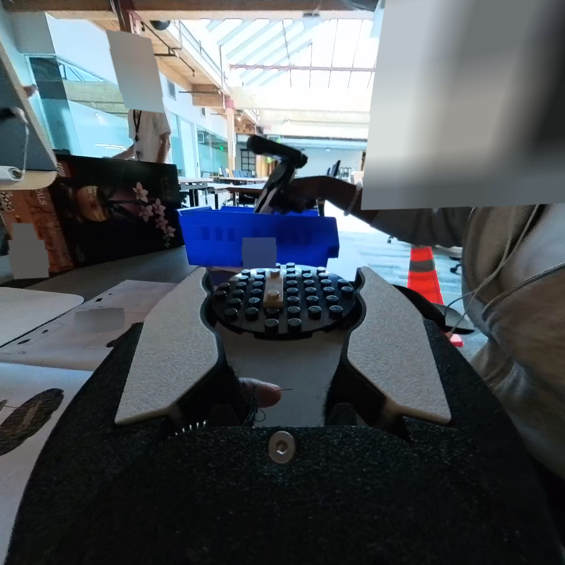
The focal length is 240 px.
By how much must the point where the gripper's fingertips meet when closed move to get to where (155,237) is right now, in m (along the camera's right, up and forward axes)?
(-0.294, 0.095, 0.406)

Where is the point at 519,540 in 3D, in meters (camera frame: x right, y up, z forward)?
(0.041, -0.044, 0.041)

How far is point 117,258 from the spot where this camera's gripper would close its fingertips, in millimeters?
493

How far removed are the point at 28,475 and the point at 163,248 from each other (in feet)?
1.629

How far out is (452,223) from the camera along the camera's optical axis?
399 millimetres

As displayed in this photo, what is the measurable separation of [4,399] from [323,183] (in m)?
0.532

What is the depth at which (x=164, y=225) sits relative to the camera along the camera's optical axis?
561 mm

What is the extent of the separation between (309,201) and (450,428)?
506 millimetres

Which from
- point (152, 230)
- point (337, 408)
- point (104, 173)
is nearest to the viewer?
point (337, 408)

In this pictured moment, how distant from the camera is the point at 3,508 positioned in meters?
0.126

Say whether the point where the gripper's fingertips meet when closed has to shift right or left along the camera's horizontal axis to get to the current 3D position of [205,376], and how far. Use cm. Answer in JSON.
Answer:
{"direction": "left", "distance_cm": 2.2}

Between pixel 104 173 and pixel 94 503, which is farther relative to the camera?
pixel 104 173

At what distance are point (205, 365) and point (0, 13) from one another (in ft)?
21.022

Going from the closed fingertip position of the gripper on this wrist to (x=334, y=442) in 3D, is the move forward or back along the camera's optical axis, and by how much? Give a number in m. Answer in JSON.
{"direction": "back", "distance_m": 0.094}

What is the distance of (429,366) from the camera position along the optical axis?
7.0 cm

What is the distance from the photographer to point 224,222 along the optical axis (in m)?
0.420

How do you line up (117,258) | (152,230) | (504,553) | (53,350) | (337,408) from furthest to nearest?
(152,230)
(117,258)
(53,350)
(337,408)
(504,553)

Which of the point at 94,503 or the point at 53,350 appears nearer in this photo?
the point at 94,503

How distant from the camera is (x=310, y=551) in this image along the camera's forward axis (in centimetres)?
3.7

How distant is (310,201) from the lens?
518 mm

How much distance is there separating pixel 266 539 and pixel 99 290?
42.8 centimetres

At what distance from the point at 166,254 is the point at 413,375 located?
0.573 meters

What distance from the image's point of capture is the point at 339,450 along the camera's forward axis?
49mm

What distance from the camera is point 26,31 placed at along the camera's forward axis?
3493mm

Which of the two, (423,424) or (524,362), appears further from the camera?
(524,362)

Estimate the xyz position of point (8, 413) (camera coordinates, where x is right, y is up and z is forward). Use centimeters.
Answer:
(-19.5, -9.3, 16.8)

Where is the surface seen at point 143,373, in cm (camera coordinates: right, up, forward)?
(-4.1, -2.7, 7.0)
